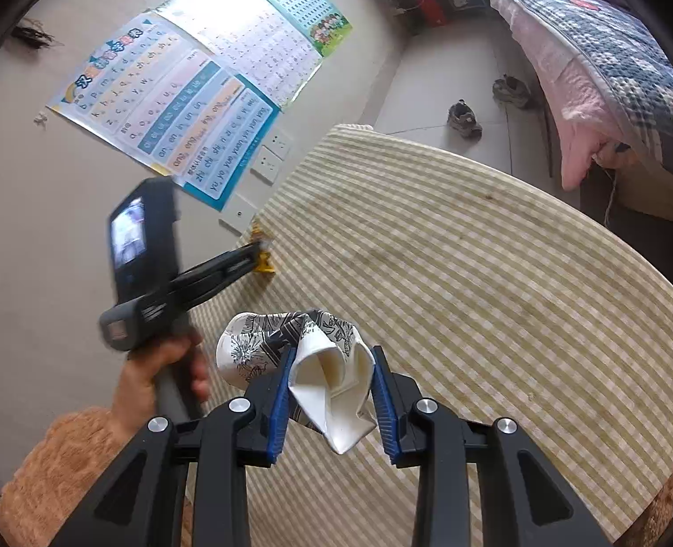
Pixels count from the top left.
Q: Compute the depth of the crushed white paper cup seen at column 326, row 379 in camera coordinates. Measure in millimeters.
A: Approximately 113mm.
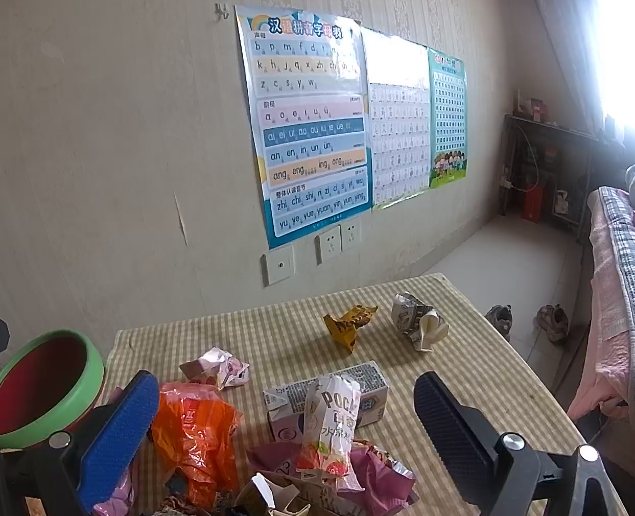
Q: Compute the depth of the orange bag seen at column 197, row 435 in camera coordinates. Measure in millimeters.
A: Approximately 211mm.
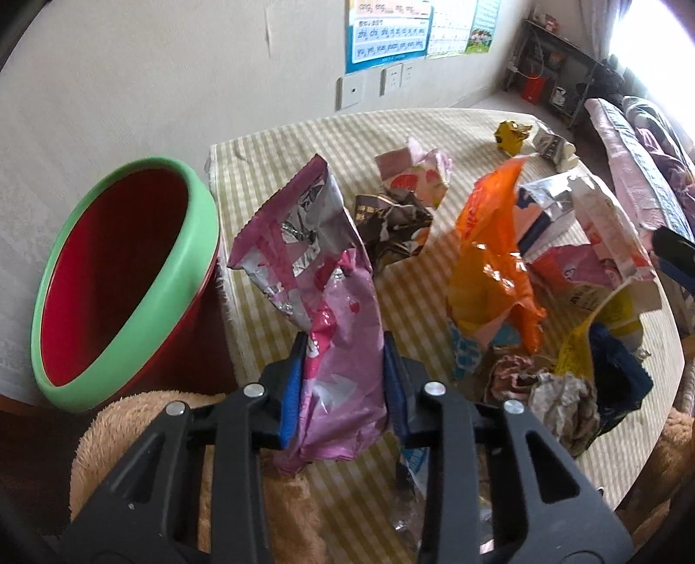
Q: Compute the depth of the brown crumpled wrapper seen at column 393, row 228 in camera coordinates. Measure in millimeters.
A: Approximately 150mm.
